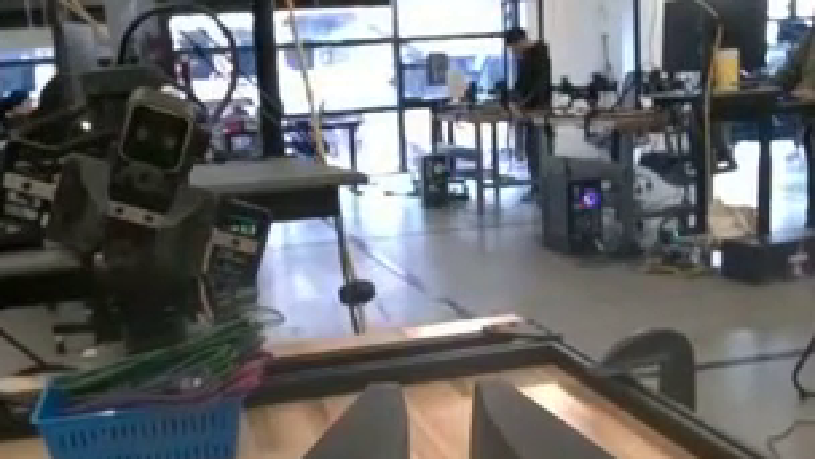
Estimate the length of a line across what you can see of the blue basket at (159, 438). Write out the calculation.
Real span: about 13.8 cm
Opposite edges: (42, 434), (237, 448)
Span in the image = sqrt((237 - 42)^2 + (448 - 434)^2) = 196 px
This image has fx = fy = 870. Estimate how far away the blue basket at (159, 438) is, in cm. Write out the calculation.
Distance from the camera = focal length * real span / span in the image = 870 * 13.8 / 196 = 61.3 cm
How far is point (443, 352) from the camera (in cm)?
84.6
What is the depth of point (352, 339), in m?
0.935
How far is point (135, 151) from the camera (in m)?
0.603
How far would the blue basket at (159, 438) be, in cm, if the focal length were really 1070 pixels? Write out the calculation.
Distance from the camera = focal length * real span / span in the image = 1070 * 13.8 / 196 = 75.3 cm
